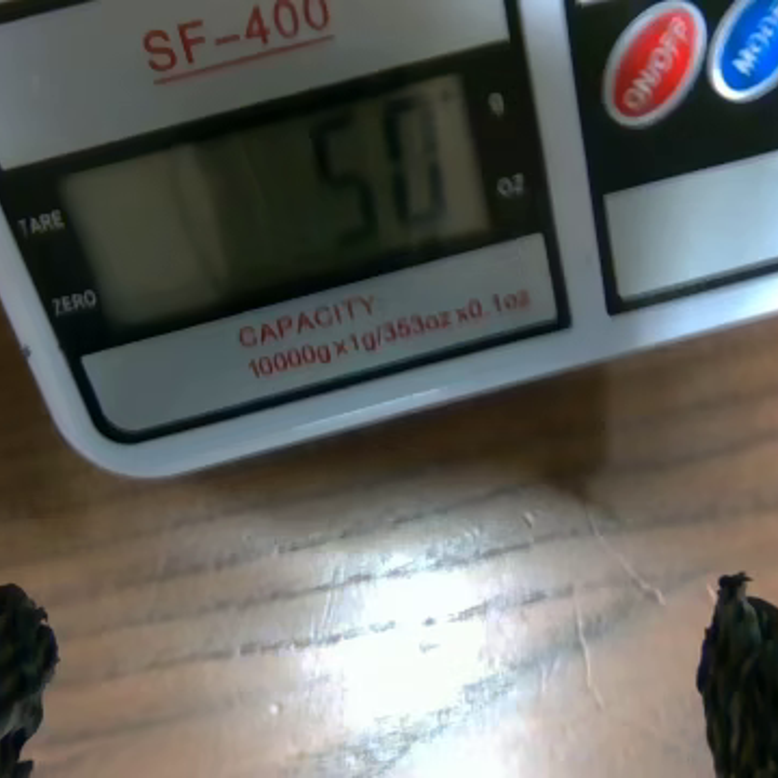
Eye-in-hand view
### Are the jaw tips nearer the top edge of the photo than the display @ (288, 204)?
No.

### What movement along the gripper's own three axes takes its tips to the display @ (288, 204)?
It's 1.1 cm left, 5.4 cm up and 2.2 cm forward.

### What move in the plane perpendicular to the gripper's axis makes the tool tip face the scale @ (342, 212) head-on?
The offset is 0.4 cm left and 5.2 cm up.

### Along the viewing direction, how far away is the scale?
It's about 9.2 cm away.

